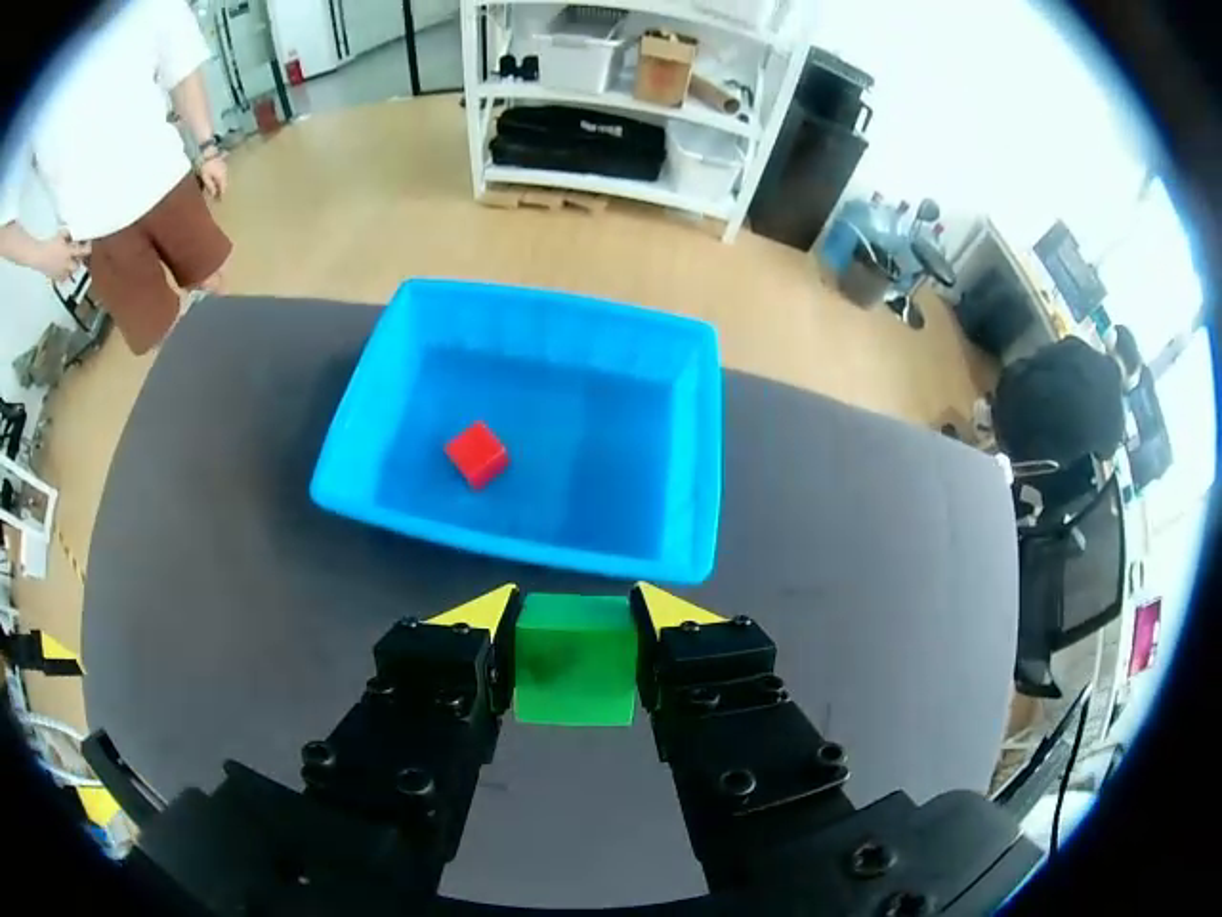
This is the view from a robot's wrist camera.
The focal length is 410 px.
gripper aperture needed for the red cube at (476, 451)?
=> The red cube at (476, 451): about 2.9 centimeters.
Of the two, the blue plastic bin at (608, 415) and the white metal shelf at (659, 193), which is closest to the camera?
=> Looks like the blue plastic bin.
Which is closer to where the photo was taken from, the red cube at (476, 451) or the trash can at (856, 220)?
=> The red cube is nearer.
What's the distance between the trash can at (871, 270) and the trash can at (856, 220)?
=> 26.0 centimeters or so.
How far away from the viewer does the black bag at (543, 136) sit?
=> Depth: 127.4 centimeters.
